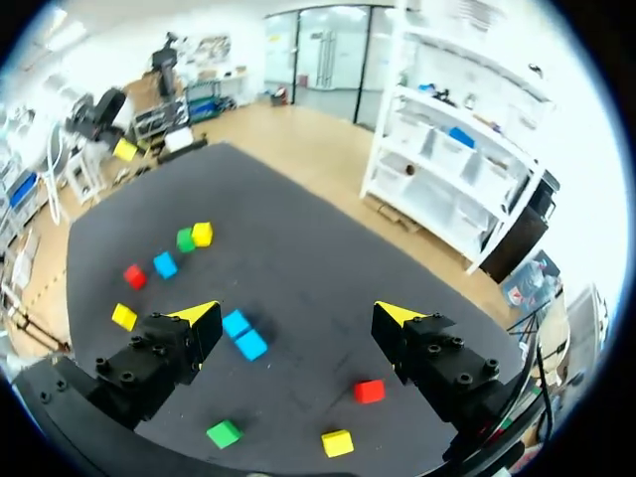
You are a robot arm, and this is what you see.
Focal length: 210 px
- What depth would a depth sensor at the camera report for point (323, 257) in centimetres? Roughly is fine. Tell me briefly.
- Point (323, 257) sits 38 cm from the camera.
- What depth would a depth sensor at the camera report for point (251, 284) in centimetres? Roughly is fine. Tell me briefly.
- Point (251, 284) sits 33 cm from the camera.
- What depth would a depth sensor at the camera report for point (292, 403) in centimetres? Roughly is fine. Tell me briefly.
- Point (292, 403) sits 21 cm from the camera.
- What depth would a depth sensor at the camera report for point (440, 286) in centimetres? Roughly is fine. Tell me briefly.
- Point (440, 286) sits 35 cm from the camera.
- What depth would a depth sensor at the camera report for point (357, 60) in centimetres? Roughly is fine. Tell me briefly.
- Point (357, 60) sits 240 cm from the camera.
